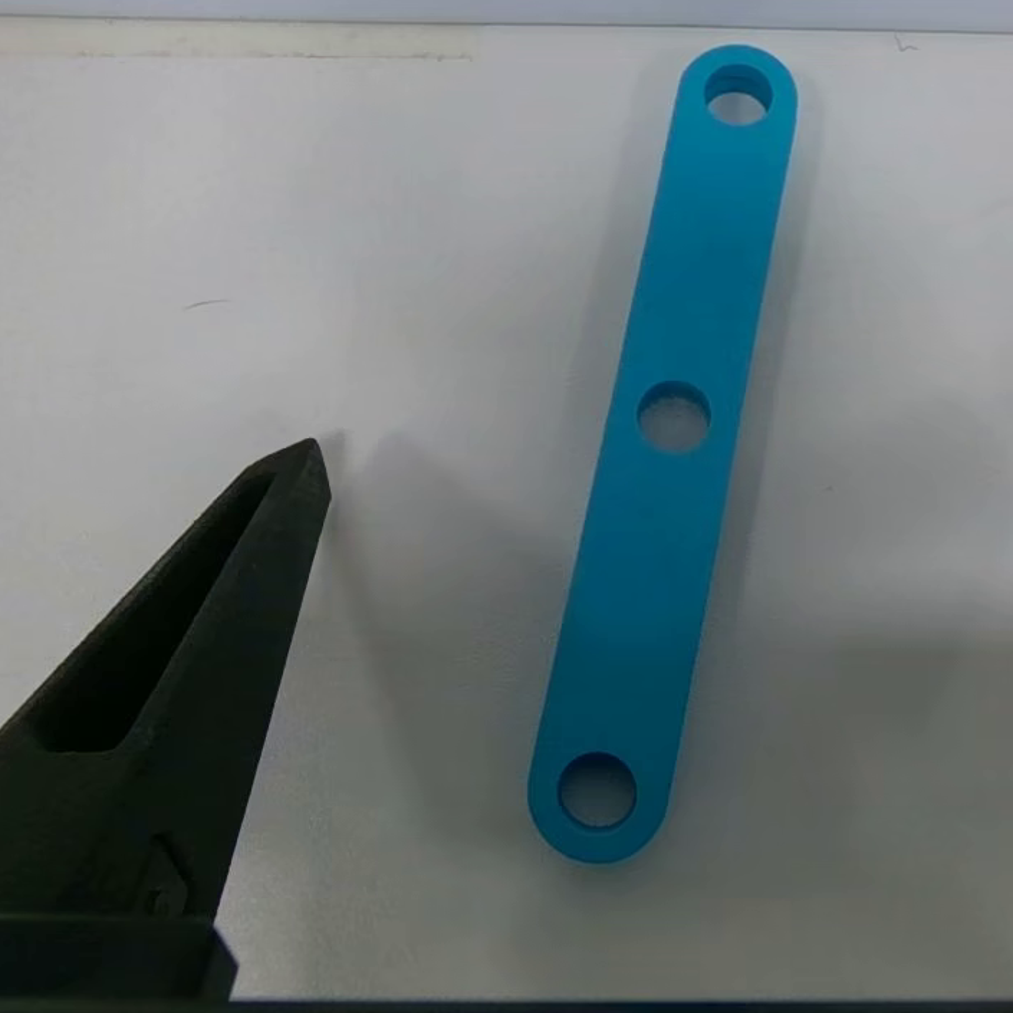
Is the separate three-hole blue strip's width under 1.5 in? Yes or no?

yes

Looking at this photo, what's the depth of the separate three-hole blue strip? Round it.

5 in

Tell me the actual length of the separate three-hole blue strip. Round it.

5 in

